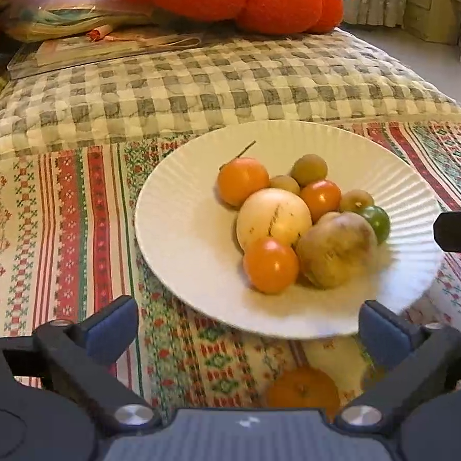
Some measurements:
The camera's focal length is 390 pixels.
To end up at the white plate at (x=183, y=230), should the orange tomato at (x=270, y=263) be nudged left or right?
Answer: left
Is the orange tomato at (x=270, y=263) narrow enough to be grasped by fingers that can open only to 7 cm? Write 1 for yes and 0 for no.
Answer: 1
